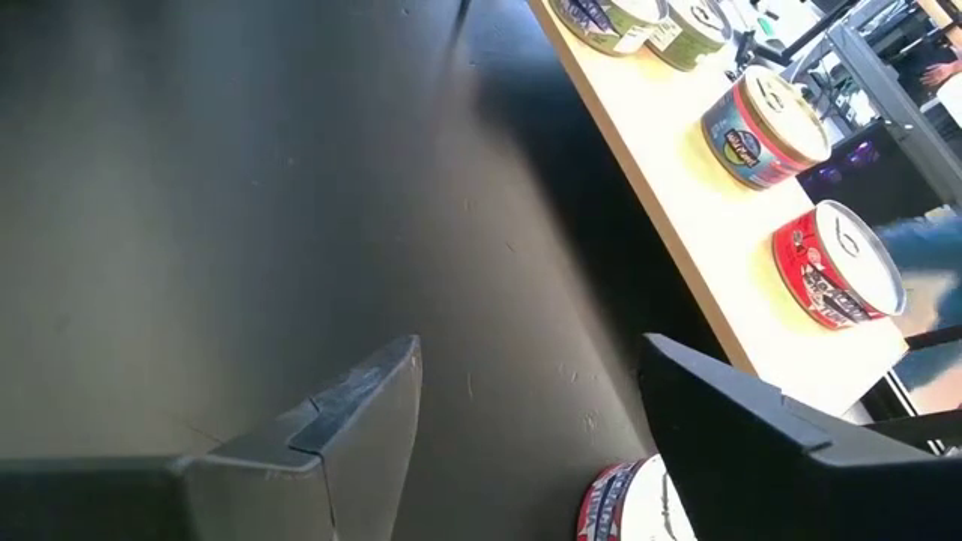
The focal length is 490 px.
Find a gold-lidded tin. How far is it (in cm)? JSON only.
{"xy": [762, 128], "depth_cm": 32.9}
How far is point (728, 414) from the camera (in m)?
0.072
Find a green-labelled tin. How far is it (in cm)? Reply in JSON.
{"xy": [693, 35], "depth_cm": 36.7}
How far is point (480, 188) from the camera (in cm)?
29.1
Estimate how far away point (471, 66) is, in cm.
34.2
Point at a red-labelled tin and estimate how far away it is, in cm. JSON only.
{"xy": [836, 268], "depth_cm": 30.0}
